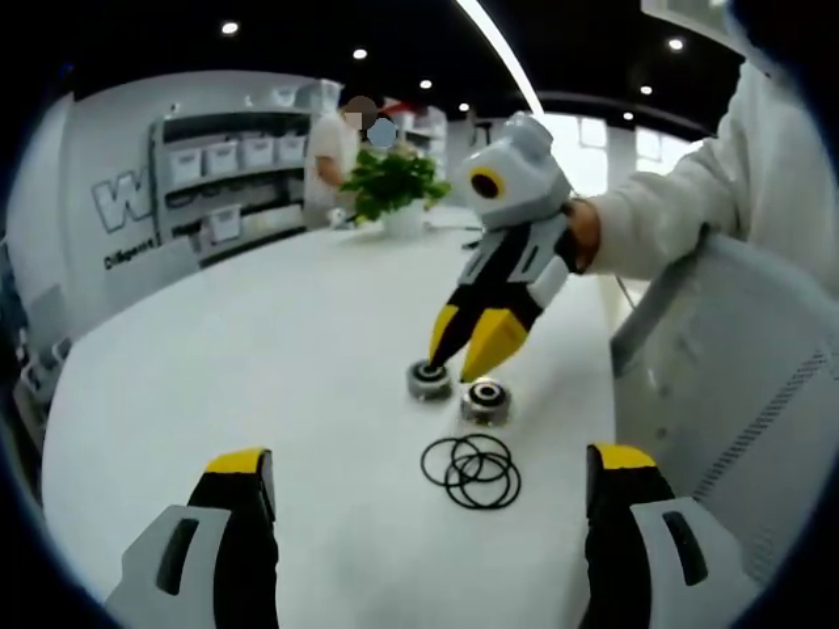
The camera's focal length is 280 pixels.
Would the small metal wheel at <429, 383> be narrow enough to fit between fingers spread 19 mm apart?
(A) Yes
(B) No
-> B
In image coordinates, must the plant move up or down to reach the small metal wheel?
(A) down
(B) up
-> A
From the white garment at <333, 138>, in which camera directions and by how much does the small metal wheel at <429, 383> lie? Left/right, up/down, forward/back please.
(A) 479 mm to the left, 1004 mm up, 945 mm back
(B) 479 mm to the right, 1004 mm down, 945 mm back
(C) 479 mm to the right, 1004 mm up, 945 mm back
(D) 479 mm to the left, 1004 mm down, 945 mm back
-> B
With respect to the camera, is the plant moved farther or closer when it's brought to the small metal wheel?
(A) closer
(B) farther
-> A
